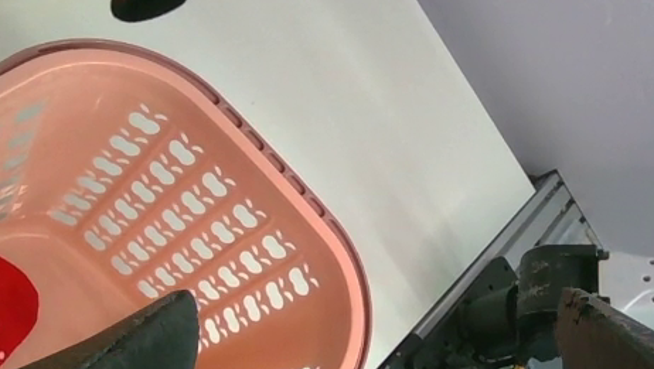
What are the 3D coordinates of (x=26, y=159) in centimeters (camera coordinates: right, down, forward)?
(-15.0, -1.2, 32.1)

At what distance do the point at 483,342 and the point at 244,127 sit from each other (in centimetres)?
35.9

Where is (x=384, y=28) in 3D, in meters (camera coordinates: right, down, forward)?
(0.068, -0.178, 0.711)

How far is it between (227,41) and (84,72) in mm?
299

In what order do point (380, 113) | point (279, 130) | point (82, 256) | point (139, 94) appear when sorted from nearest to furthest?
1. point (139, 94)
2. point (82, 256)
3. point (279, 130)
4. point (380, 113)

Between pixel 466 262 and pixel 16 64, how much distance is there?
0.49m

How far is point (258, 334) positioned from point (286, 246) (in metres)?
0.07

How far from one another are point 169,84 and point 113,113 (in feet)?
0.13

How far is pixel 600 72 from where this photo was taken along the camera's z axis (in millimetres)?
725

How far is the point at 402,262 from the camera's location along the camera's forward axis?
585mm

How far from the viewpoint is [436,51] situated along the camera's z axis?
30.00 inches

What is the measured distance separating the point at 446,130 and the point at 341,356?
46.3 centimetres

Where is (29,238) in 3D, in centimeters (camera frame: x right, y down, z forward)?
(-18.4, 3.4, 39.4)

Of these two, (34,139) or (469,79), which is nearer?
(34,139)

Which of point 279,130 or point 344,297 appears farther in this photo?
point 279,130

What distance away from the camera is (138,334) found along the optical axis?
11.5 centimetres

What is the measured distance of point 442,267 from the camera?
24.18 inches

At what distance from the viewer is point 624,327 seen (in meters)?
0.11

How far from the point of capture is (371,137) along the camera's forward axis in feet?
2.06

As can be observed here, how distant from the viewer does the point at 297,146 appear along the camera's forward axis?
56.4 centimetres

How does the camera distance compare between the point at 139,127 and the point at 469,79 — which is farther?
the point at 469,79

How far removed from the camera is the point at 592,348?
11.6 centimetres

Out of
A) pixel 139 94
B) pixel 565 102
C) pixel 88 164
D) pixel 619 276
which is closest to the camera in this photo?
pixel 139 94
